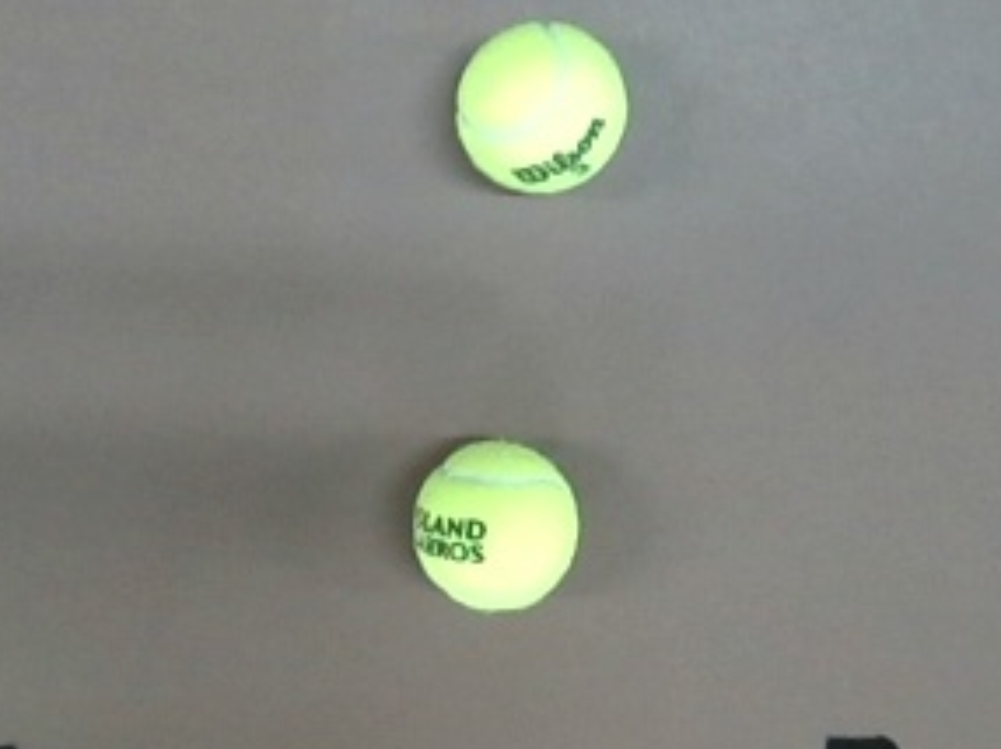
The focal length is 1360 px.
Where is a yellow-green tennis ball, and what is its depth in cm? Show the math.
Position in the image: (495, 509)
Opposite edges: (495, 442), (495, 610)
Apparent span = 610 - 442 = 168 px
Real span: about 6.7 cm
Distance = focal length * real span / apparent span = 1360 * 6.7 / 168 = 54.2 cm
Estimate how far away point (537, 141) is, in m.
0.516
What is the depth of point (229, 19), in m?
0.568
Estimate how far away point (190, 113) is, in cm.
57.2
